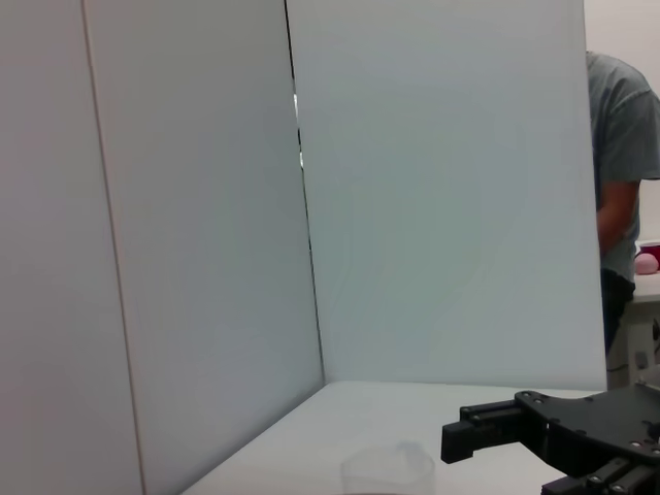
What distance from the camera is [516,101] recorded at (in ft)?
2.634

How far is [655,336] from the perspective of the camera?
5.485 ft

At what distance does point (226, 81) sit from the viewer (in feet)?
2.504

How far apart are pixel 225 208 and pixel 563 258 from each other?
432 millimetres

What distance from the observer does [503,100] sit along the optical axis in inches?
31.82

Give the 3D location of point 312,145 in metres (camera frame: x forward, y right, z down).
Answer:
(0.921, -0.015, -0.153)

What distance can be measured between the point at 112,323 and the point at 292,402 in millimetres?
356

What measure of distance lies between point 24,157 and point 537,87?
596 millimetres

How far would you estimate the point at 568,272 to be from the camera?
808mm

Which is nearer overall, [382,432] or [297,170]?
[382,432]

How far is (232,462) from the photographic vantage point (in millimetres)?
695

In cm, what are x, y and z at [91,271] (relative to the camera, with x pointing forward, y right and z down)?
(55.5, -20.3, 1.9)

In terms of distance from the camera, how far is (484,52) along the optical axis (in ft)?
2.657

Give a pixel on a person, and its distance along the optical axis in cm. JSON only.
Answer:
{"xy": [624, 186], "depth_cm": 134.0}

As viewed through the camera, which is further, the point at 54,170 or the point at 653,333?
the point at 653,333

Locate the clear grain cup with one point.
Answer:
[389, 471]

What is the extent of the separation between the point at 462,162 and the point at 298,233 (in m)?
0.250

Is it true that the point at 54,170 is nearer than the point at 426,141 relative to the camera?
Yes

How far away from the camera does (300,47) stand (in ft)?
2.981
